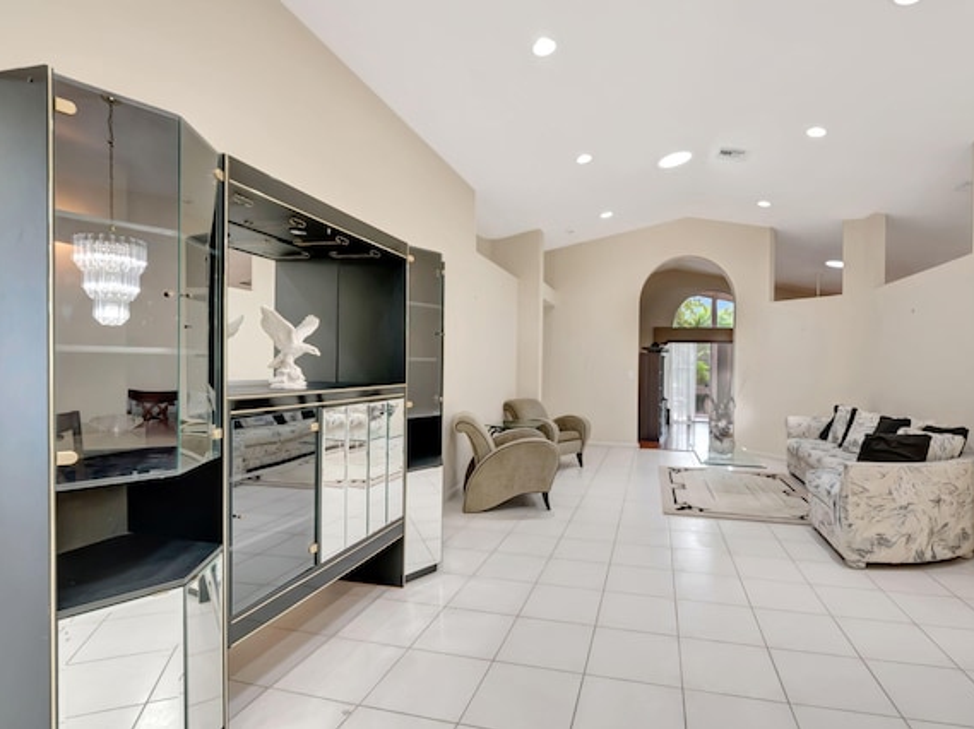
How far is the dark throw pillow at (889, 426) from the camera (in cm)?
484.0
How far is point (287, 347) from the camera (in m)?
2.324
